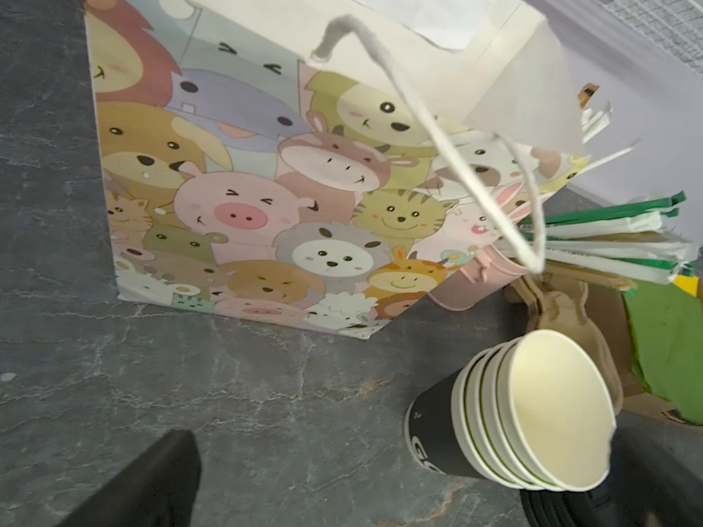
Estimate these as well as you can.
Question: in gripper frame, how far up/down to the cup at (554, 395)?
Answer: 6.0 inches down

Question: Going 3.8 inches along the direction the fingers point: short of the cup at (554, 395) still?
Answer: yes

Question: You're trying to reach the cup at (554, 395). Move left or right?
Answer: right

